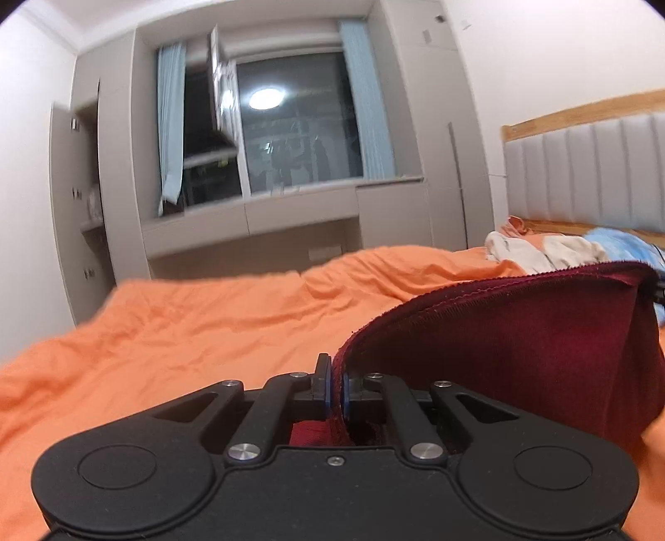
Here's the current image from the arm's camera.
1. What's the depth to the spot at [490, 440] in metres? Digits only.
0.06
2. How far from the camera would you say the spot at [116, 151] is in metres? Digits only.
1.52
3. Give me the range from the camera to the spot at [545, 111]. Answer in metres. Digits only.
1.25
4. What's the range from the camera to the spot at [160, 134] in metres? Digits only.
1.92
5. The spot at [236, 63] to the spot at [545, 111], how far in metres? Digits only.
2.48
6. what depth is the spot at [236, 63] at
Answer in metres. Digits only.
2.15
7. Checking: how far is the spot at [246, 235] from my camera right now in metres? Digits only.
1.81
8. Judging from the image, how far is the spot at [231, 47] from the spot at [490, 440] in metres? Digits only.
3.04
